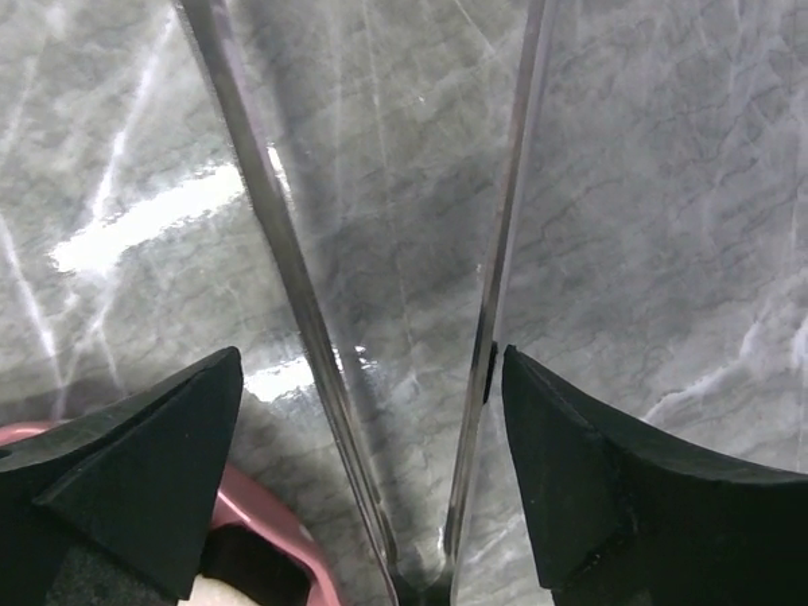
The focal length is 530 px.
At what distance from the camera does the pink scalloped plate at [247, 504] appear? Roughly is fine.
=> 162 millimeters
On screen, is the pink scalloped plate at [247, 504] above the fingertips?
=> No
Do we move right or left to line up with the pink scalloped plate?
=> Left
